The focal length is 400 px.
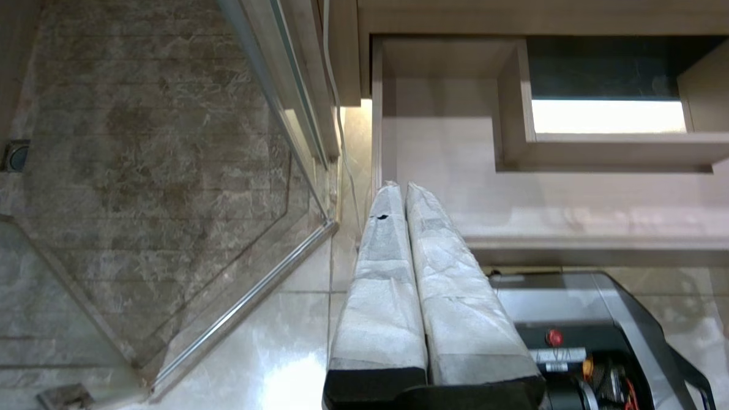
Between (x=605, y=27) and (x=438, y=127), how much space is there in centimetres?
31.5

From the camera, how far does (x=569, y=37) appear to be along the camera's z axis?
33.93 inches

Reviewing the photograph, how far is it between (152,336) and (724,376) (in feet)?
4.240

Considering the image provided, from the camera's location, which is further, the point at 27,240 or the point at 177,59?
the point at 177,59

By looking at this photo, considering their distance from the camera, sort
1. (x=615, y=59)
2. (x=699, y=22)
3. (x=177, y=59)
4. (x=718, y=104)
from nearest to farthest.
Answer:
(x=699, y=22)
(x=718, y=104)
(x=615, y=59)
(x=177, y=59)

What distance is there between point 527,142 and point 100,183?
954 millimetres

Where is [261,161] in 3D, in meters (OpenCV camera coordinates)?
(-0.260, -0.108, 0.996)

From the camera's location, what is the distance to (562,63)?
0.861 metres

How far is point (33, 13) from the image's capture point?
3.530 feet

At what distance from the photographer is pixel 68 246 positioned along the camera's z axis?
91.2cm

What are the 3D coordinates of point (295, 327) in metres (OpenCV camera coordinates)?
(-0.157, 0.278, 0.893)

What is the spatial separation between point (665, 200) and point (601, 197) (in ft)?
0.436

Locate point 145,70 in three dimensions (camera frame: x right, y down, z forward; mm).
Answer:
(-575, -351, 1047)

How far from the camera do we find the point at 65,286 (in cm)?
88.7

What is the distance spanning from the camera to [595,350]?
670mm

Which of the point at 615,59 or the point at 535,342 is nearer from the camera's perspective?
the point at 535,342

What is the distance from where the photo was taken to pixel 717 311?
93.0cm

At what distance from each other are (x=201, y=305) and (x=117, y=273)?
20.9 cm

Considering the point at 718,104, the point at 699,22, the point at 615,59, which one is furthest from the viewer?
the point at 615,59

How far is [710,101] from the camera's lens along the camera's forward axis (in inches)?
29.54

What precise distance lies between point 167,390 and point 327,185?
1.866 ft

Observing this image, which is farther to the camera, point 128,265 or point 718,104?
point 128,265

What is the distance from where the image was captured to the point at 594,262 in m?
0.680
